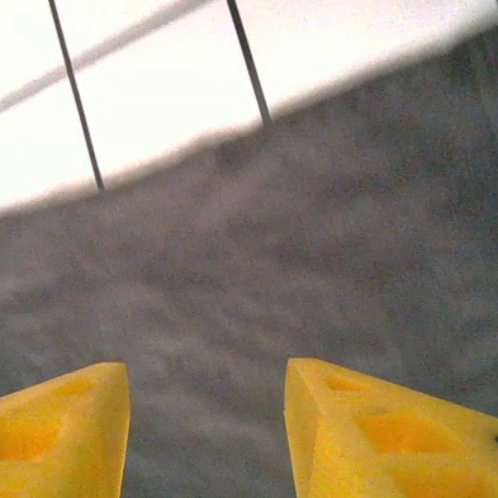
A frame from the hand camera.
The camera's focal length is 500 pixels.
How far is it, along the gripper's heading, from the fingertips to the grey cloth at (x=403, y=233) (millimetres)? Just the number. 109
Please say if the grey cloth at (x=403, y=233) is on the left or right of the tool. right
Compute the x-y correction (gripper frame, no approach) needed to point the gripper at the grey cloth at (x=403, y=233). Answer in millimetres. right: 82, down: 30
